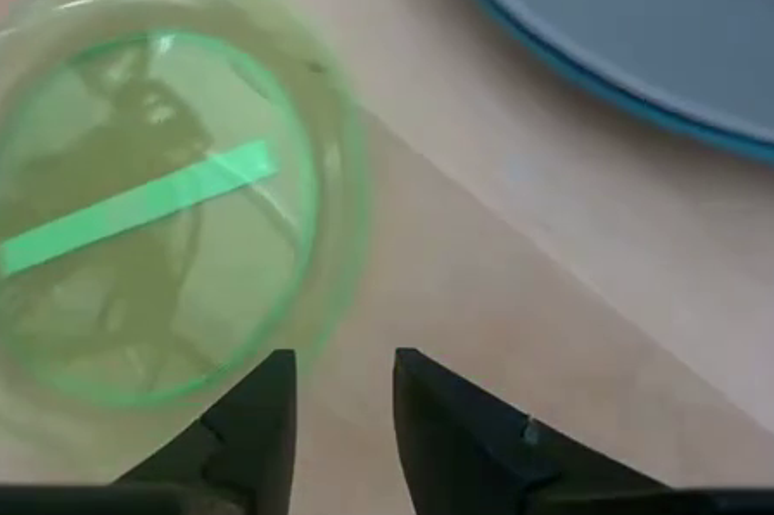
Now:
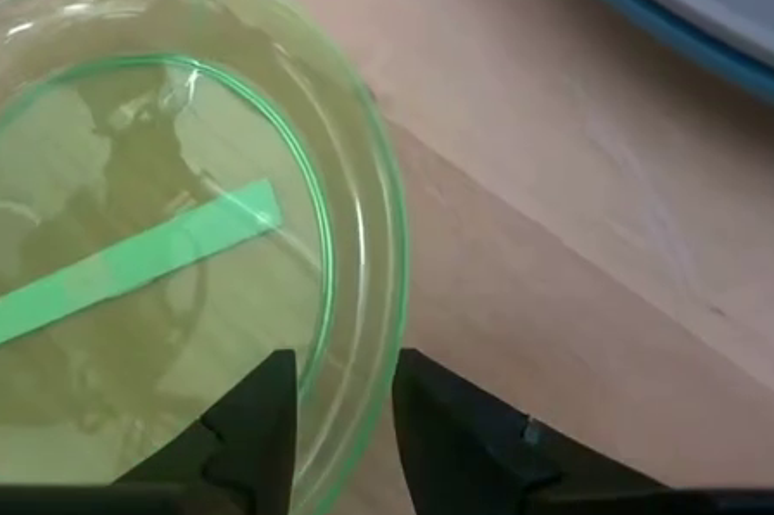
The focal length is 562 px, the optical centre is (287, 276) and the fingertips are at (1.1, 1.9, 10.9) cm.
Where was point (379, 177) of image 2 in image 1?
[346, 142]
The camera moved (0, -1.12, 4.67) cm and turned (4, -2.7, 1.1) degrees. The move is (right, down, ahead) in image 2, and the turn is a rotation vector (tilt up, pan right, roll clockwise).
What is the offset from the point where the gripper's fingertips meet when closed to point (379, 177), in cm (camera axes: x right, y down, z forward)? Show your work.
Same point in image 1: (346, 142)
Lens distortion: small
Without the rotation = (346, 142) rotated by (-4, 2.7, -1.1) degrees = (370, 181)
Shift in x = 370 - 379 = -9 px, too small to triangulate
Depth by eye ≈ 11.9 cm
Right of the camera = (x - centre x) * depth / focal length = (379 - 287) * 11.9 / 562 = 1.9 cm
Down from the camera = (y - centre y) * depth / focal length = (177 - 276) * 11.9 / 562 = -2.1 cm
From the fingertips = (right, down, depth) - fingertips = (1.9, -2.1, 11.9) - (1.1, 1.9, 10.9) = (0.8, -4.0, 1.0) cm
Would closing now pinch that exact spot? no
